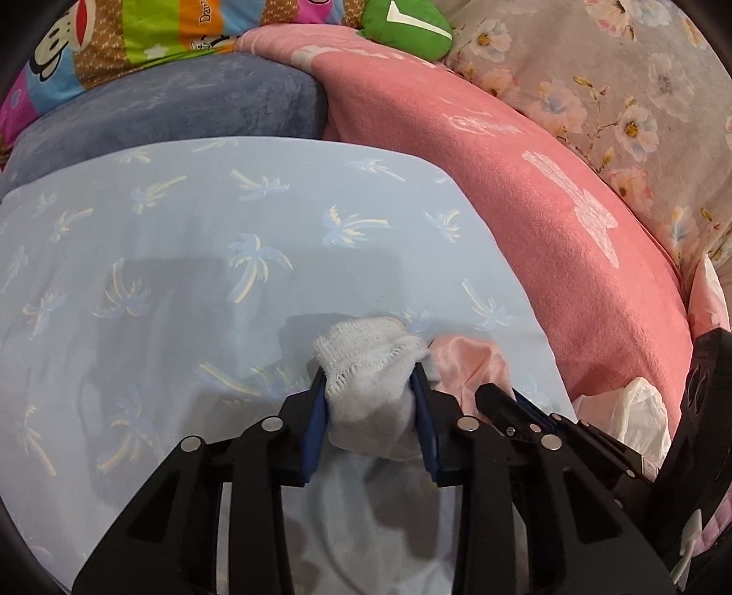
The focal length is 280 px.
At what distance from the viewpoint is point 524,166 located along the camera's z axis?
30.2 centimetres

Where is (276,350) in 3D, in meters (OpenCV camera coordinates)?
(-0.050, 0.026, 0.138)

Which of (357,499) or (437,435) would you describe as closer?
(437,435)

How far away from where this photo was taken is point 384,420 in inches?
3.80

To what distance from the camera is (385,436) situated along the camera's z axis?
0.325ft

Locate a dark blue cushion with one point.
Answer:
[160,109]

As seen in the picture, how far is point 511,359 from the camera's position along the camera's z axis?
18.6 centimetres

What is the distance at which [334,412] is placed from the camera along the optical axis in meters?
0.10

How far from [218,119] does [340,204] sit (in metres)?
0.35

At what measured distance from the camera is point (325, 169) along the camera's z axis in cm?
23.4

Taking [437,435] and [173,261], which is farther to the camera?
[173,261]

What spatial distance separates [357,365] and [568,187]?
47.4 centimetres

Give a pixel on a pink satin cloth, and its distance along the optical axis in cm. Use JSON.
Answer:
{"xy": [462, 361], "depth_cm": 15.2}

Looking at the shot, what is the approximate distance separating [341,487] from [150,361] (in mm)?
115

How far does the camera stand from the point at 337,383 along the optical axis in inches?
3.90

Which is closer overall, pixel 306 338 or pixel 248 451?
pixel 248 451

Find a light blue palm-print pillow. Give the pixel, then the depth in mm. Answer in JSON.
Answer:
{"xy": [228, 238], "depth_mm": 163}

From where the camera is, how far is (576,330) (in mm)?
305

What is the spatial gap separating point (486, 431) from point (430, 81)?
2.021 feet

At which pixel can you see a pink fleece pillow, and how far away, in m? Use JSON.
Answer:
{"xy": [525, 192], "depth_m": 0.291}

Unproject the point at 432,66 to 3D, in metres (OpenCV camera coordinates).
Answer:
(0.180, -0.695, 0.611)

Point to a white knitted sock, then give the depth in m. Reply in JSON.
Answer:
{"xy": [366, 366], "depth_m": 0.102}
